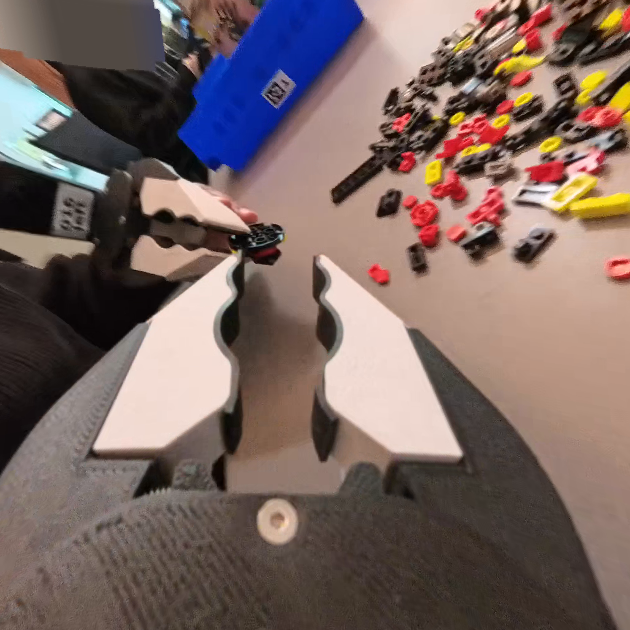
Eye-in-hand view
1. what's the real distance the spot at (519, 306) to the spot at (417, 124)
159 millimetres
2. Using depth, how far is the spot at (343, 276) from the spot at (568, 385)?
87 millimetres
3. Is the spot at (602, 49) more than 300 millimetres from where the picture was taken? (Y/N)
N
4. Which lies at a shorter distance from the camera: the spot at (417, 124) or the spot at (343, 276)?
the spot at (343, 276)
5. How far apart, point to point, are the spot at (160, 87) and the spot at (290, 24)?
828 millimetres
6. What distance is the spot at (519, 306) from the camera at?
152 millimetres
